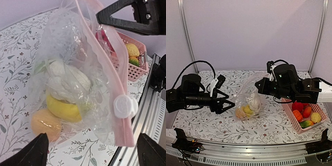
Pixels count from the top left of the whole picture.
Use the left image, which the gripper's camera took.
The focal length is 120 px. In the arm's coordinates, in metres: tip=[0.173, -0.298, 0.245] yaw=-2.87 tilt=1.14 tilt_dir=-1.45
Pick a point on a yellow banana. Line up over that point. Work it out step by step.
Yellow banana: at (62, 108)
Where the gripper would land: (65, 153)
Offset right in the image ≈ -0.023 m
Offset up in the image ≈ 0.082 m
Image right, in the arm's axes = (cos(yaw), sin(yaw)) = (cos(-2.87), sin(-2.87)) = (-0.963, -0.268)
Image up, in the arm's axes = (-sin(yaw), cos(yaw)) = (0.268, -0.963)
Move = offset right · image right + offset up · image up = -0.023 · (-0.963, -0.268) + 0.082 · (0.268, -0.963) = (0.044, -0.073) m
New position = tip + move = (0.173, -0.298) + (0.044, -0.073) = (0.217, -0.371) m
Distance to move = √(0.044² + (-0.073)²) = 0.085 m
Lined up before the move (within 0.02 m)? 0.085 ≥ 0.02, so no
